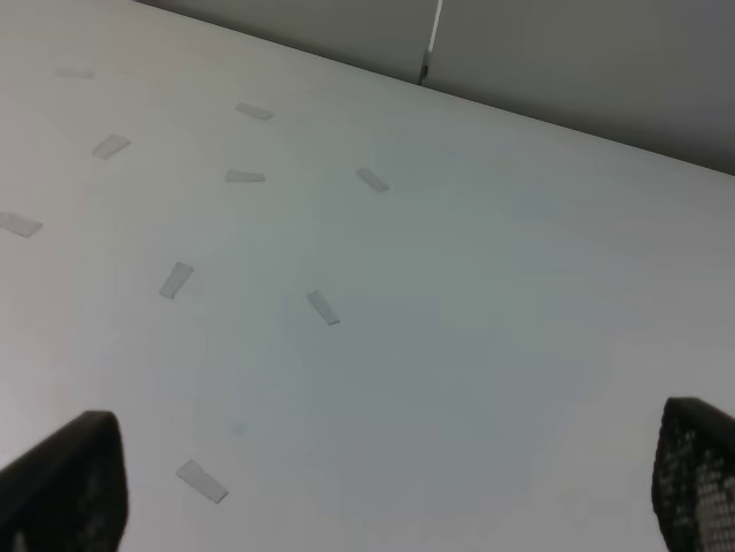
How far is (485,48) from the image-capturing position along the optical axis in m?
0.670

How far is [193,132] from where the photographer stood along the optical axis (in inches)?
23.52

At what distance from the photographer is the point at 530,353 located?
48.5 centimetres

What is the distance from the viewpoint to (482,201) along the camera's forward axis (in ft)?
1.949

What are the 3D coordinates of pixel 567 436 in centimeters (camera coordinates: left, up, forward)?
(-12.4, -10.0, 44.3)

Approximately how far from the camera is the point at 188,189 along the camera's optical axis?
21.40 inches

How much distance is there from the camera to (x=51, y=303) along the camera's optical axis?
0.446 meters

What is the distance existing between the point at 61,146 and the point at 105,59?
0.145 meters

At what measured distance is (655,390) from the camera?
18.92 inches

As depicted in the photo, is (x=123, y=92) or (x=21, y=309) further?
(x=123, y=92)

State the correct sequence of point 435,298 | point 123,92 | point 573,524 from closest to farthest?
point 573,524
point 435,298
point 123,92

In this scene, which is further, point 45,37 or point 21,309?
point 45,37

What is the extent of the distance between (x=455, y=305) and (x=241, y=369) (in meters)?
0.163

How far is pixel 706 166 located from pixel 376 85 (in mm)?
340

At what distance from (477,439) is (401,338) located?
86mm

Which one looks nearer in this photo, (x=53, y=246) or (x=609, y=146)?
(x=53, y=246)

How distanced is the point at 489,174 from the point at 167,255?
0.292 m

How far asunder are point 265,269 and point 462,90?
32.6 cm

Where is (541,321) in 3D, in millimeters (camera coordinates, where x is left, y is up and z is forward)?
(-124, -32, 509)

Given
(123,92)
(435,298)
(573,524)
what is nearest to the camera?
(573,524)

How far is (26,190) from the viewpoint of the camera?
0.515m

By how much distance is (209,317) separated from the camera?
17.98 inches

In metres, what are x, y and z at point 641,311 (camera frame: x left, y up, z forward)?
(-0.205, -0.026, 0.533)
